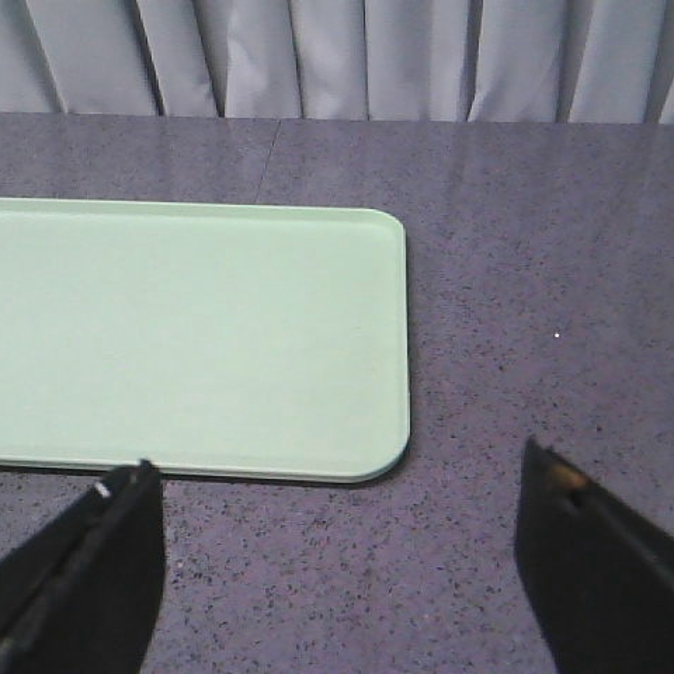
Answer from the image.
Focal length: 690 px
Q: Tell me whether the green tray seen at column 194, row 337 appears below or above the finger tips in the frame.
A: above
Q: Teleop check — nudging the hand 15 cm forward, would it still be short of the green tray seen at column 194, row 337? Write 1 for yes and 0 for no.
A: 1
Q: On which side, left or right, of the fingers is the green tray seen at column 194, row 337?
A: left
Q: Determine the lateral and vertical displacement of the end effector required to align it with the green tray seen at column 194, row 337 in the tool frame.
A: 8.9 cm to the left and 9.8 cm down
